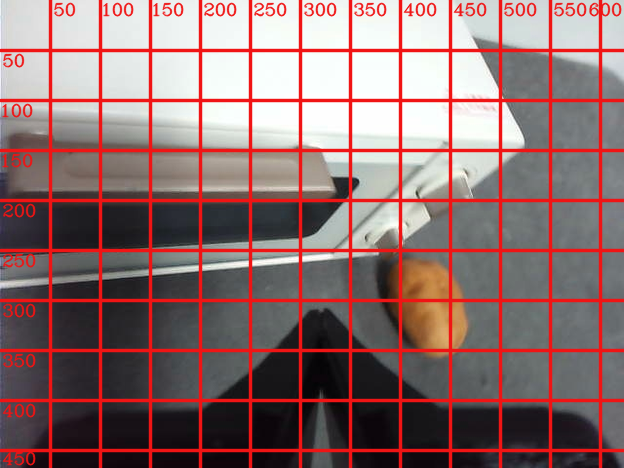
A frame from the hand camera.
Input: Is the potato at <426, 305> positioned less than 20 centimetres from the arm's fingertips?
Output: no
